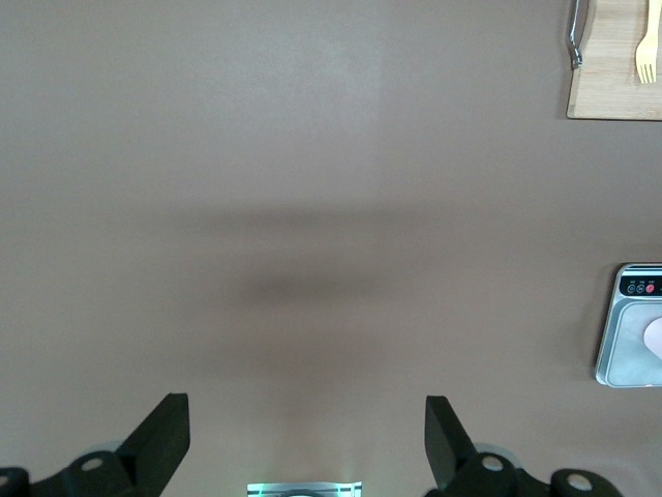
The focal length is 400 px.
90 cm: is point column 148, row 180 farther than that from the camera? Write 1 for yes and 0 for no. 0
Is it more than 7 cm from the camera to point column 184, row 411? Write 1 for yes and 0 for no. 1
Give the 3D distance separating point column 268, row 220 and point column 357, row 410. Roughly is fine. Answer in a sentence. Point column 357, row 410 lies at a distance from point column 268, row 220 of about 34 cm.
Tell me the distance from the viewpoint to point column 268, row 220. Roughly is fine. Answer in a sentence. The distance from the camera to point column 268, row 220 is 54 cm.
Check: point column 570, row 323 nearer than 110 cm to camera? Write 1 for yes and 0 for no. 1
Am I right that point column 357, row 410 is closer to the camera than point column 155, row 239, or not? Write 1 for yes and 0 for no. 0
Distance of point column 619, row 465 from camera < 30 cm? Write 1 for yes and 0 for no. 0
